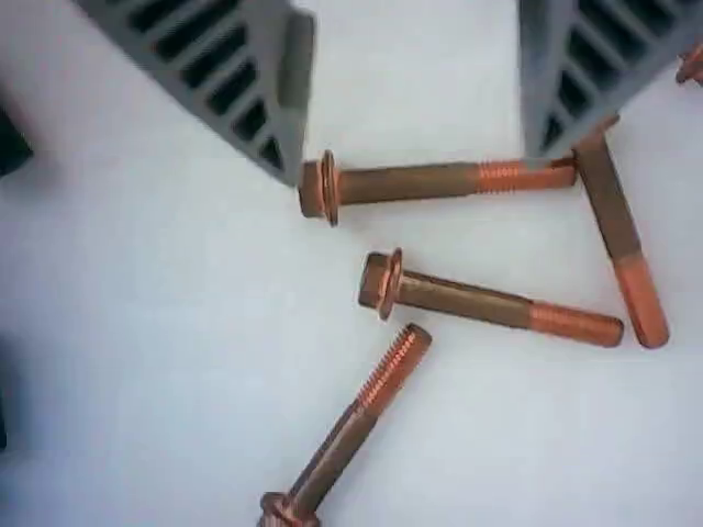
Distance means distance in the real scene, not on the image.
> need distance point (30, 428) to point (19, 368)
Around 33 mm, point to point.
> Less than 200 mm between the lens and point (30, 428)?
No
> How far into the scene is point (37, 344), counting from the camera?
Maybe 273 mm.
